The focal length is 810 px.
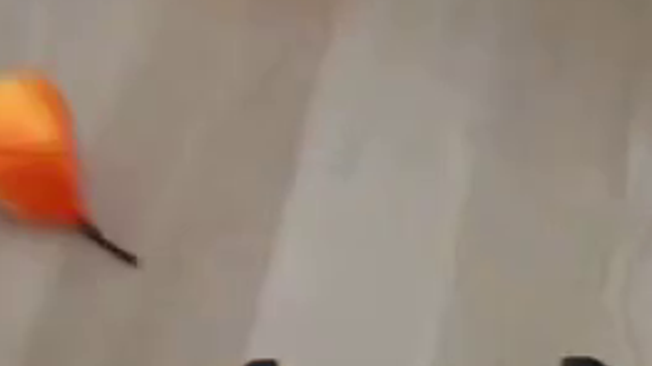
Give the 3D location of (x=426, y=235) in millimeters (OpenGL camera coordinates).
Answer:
(27, -14, -212)

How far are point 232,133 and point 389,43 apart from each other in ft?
0.174

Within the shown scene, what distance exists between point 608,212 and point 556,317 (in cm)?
3.7

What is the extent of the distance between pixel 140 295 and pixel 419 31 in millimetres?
107

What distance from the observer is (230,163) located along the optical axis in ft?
0.665

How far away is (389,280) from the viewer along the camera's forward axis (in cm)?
20.5

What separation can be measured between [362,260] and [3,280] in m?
0.085

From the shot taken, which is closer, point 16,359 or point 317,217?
point 16,359

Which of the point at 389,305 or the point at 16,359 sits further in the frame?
the point at 389,305

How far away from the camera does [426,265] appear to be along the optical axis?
210 millimetres

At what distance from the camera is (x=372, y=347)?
0.652 ft

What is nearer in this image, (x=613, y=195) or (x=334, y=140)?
(x=334, y=140)

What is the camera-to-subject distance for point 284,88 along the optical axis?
21.3 centimetres

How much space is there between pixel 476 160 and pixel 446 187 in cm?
1.3

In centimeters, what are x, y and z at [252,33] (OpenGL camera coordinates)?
(-1.9, 3.9, -21.5)

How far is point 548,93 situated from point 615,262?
5.3 cm

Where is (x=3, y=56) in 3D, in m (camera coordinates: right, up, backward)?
(-0.076, 0.030, -0.194)

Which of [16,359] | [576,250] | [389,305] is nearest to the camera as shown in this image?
[16,359]

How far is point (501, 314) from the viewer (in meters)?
0.212

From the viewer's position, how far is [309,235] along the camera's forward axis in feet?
0.665

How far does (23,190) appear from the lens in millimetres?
168

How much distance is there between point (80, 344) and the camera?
0.179 m

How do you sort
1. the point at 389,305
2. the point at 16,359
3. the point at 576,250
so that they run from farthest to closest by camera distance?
1. the point at 576,250
2. the point at 389,305
3. the point at 16,359
